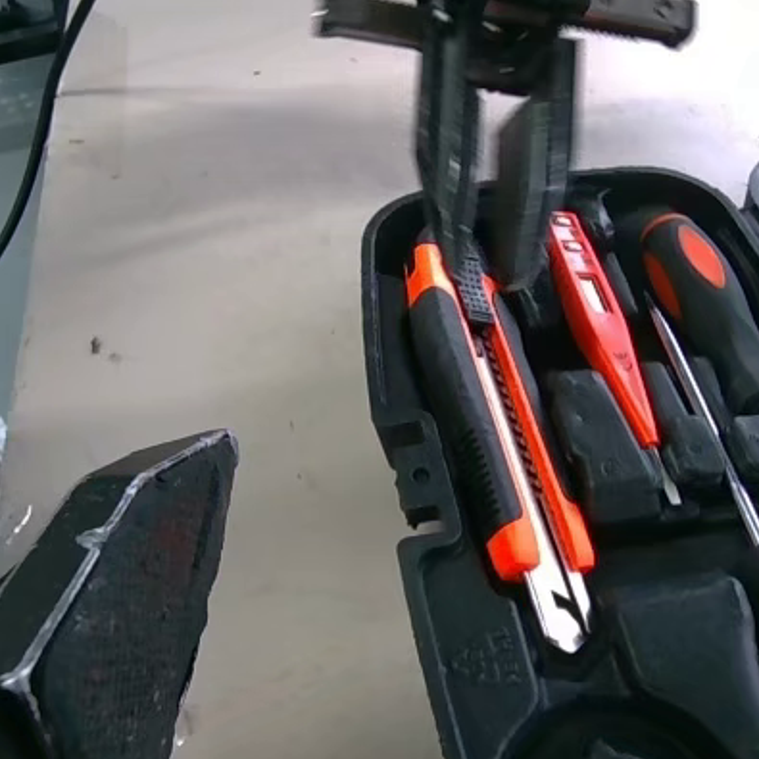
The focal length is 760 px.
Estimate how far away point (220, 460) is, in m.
0.095
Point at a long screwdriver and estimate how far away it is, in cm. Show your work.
Position in the image: (698, 289)
Endpoints: (686, 334), (744, 296)
Apparent span = √((744 - 686)² + (334 - 296)²) = 69 px
Actual span ≈ 2.2 cm
Distance = focal length · actual span / apparent span = 760 · 2.2 / 69 = 24.2 cm
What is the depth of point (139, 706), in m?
0.070
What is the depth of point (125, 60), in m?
0.380
